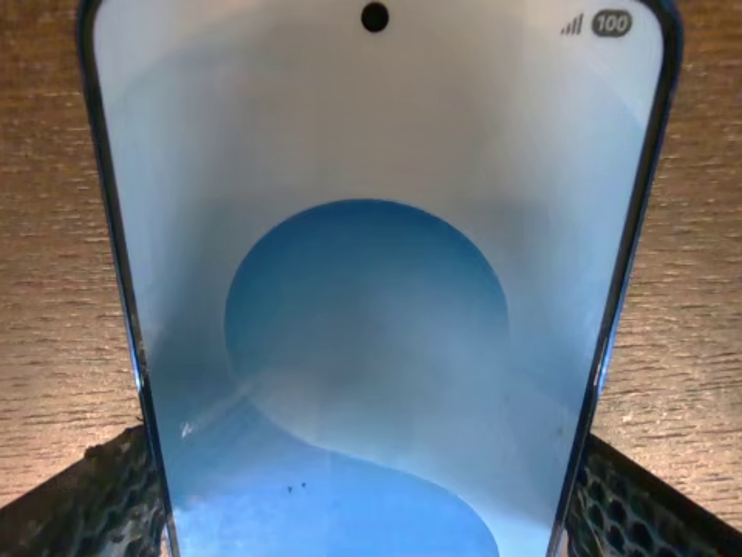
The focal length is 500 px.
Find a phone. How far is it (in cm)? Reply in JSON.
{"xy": [379, 157], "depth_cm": 6.7}
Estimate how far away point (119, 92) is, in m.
0.064
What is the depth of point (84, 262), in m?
0.084
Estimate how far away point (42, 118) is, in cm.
7.6
